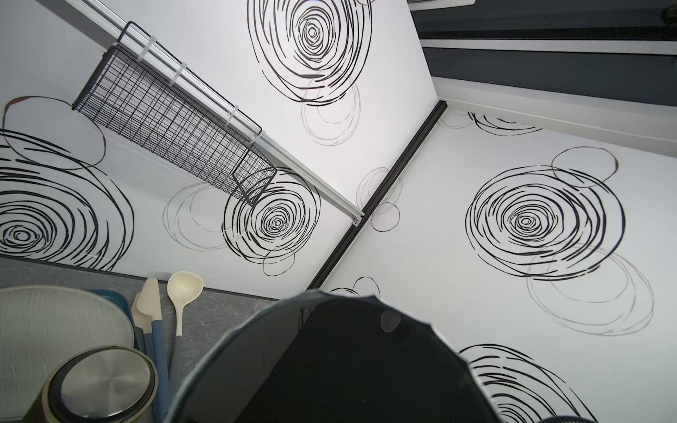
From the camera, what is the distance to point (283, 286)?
35.03 inches

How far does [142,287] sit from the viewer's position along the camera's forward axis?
52.4 centimetres

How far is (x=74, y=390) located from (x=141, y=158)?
0.467 metres

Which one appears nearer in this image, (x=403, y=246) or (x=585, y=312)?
(x=585, y=312)

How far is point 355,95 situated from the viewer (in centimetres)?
70.4

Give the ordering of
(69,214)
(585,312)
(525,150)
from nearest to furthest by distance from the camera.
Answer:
(69,214) → (585,312) → (525,150)

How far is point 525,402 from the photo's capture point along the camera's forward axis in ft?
1.754

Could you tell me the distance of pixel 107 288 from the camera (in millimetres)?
472

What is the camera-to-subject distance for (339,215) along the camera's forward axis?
892 mm

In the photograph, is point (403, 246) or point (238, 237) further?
point (403, 246)

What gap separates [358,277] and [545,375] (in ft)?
1.783

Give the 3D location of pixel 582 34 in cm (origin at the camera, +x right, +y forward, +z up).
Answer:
(148.1, 142.3, 101.7)

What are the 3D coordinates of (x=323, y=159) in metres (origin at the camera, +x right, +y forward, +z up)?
(-0.039, 0.740, 0.160)

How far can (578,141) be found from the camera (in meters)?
0.649

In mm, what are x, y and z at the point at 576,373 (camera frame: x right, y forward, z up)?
(517, 507, -321)

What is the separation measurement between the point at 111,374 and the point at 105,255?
1.616 ft

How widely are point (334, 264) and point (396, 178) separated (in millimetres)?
409

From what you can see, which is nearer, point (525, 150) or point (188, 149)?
point (188, 149)

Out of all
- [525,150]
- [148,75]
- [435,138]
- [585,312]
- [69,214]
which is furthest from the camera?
[435,138]

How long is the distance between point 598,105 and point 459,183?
1503 mm

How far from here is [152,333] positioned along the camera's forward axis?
428 mm

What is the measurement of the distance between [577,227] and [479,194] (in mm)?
234

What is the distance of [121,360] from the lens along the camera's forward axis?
0.185 m
